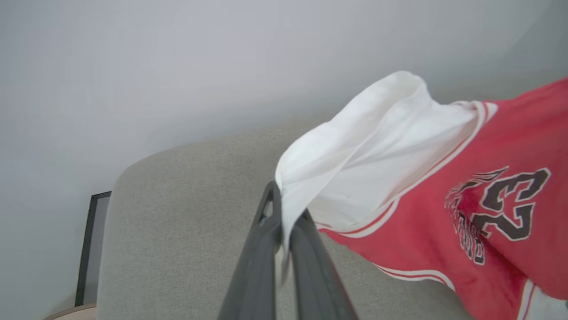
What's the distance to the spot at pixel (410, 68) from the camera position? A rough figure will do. The camera is 49 cm from the spot at pixel (410, 68).
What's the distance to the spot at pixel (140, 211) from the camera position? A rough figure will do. The camera is 37 cm from the spot at pixel (140, 211).
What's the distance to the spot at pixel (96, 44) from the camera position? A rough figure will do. The camera is 34 cm from the spot at pixel (96, 44).
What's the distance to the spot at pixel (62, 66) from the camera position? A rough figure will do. The camera is 36 cm from the spot at pixel (62, 66).
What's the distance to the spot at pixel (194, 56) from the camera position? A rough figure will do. The camera is 41 cm from the spot at pixel (194, 56).
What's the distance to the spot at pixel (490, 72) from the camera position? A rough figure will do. The camera is 53 cm from the spot at pixel (490, 72).
